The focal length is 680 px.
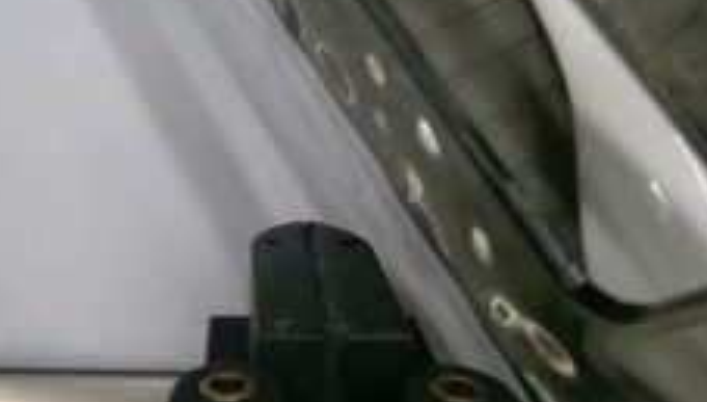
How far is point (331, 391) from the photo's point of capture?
0.071 meters

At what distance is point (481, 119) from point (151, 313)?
69 millimetres

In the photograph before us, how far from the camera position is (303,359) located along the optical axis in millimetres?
70

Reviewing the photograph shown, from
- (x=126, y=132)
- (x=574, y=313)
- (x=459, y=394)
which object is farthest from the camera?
(x=126, y=132)

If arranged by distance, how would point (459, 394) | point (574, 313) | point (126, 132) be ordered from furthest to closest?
1. point (126, 132)
2. point (574, 313)
3. point (459, 394)

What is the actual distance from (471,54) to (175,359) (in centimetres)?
7.9

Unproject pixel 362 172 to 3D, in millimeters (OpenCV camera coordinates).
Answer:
(1, -5, 123)

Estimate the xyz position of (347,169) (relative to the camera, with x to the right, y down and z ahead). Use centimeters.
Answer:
(-0.2, -0.5, 12.3)

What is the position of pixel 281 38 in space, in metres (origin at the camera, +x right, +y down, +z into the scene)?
(-0.014, -0.031, 0.129)

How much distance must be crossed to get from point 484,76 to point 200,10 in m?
0.055

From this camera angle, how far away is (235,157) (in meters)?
0.120

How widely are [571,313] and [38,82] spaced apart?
9.6 centimetres

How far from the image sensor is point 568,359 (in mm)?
101

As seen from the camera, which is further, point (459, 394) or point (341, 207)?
point (341, 207)

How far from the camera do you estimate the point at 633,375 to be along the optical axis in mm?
93

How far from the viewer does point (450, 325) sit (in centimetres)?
11.7

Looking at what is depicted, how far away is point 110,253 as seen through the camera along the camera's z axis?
110 mm

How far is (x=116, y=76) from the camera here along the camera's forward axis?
0.398 ft

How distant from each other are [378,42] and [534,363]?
5.4 cm

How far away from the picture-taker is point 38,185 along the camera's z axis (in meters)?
0.112

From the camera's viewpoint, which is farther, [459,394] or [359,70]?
[359,70]

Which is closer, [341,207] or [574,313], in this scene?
[574,313]
